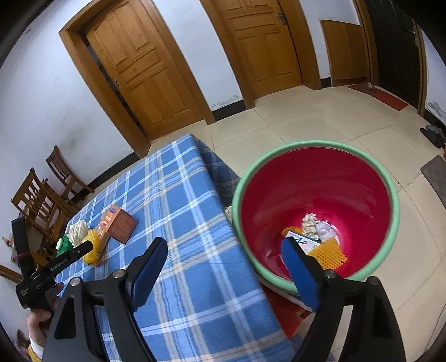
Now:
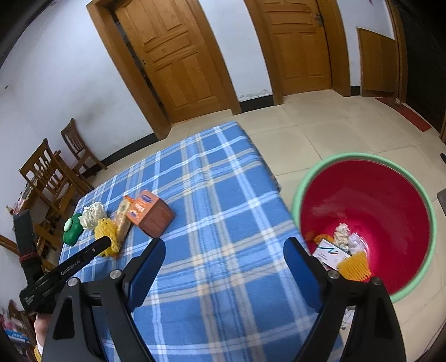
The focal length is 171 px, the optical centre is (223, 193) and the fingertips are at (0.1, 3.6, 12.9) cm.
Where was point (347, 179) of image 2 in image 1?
[299, 168]
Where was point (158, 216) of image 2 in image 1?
[123, 224]
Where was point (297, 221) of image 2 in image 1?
[235, 214]
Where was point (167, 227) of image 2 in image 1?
[132, 232]
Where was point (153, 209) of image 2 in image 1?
[117, 218]
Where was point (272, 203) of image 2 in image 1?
[207, 201]
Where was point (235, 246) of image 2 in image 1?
[178, 241]
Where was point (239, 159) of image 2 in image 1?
[187, 168]
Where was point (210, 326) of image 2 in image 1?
[160, 308]
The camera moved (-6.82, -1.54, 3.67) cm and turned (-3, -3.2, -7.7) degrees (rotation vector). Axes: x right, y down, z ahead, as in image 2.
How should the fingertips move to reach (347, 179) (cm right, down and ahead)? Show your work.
In image 1: (299, 168)
Lens distortion: too large to triangulate
Depth ~ 25.6 cm
Right of the camera ~ 23.0 cm
Down from the camera ~ -2.7 cm
Offset = (right, down, depth) - fingertips = (23.0, -2.7, 25.6) - (0.1, 3.6, 12.9) = (22.9, -6.3, 12.7) cm
Between the fingers? no
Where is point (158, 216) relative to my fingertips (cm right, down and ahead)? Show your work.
In image 1: (123, 224)
Lens distortion: too large to triangulate
Depth ~ 21.6 cm
Right of the camera ~ -8.6 cm
Down from the camera ~ 3.1 cm
Offset = (right, down, depth) - fingertips = (-8.6, 3.1, 21.6) - (0.1, 3.6, 12.9) = (-8.7, -0.5, 8.7) cm
Between the fingers? no
